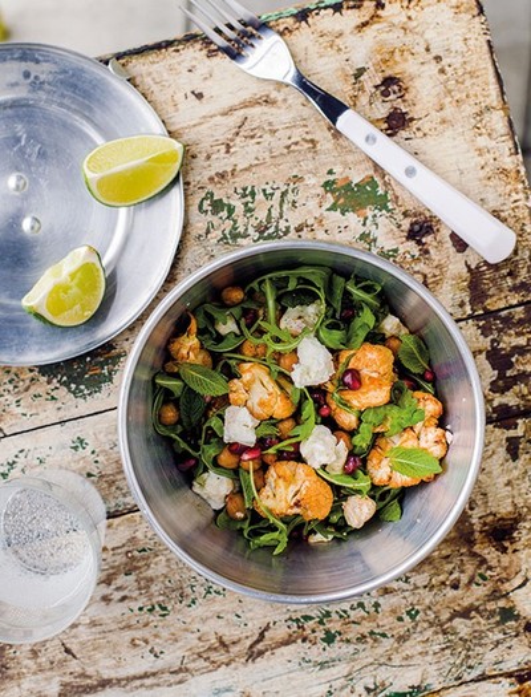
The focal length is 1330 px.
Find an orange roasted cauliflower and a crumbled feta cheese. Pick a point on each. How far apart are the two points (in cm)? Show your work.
Orange roasted cauliflower: pixel (295, 491), depth ≈ 67.1 cm
Crumbled feta cheese: pixel (312, 363), depth ≈ 67.0 cm
Difference across the image ≈ 6.6 cm
Depth difference = 67.1 − 67.0 = 0.1 cm
Straight-line distance = √(difference across the image² + depth difference²) = √(6.6² + 0.1²) = 6.6 cm
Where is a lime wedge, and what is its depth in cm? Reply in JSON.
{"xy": [132, 169], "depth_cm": 69.5}
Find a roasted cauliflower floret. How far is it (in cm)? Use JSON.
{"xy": [409, 440], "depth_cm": 68.1}
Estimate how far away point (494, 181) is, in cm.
71.4
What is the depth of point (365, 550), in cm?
68.6
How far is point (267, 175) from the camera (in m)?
0.717
